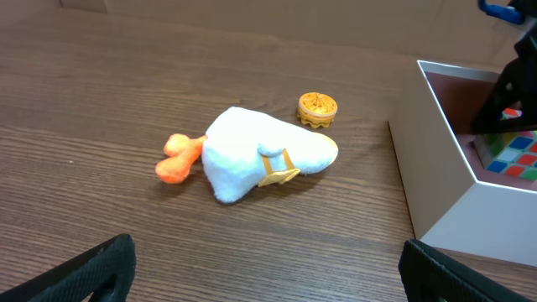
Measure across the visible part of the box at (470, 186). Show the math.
Actual span ~ 20.9 cm
Opposite edges: (441, 63), (487, 256)
Apparent span = sqrt((487 - 441)**2 + (256 - 63)**2) = 198 px
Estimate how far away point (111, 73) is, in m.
0.42
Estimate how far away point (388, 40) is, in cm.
54.3
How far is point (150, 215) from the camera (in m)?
0.25
